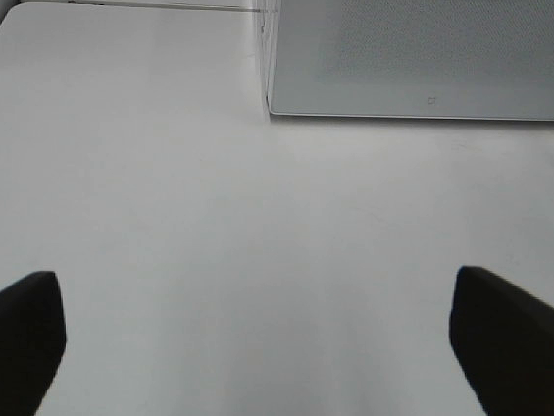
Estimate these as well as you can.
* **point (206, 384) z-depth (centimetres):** 34.8
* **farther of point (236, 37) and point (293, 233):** point (236, 37)
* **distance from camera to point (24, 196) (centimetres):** 44.4
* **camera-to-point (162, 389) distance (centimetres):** 34.4
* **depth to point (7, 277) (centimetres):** 39.1
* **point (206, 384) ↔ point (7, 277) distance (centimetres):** 18.6
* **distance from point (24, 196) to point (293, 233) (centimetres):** 25.1
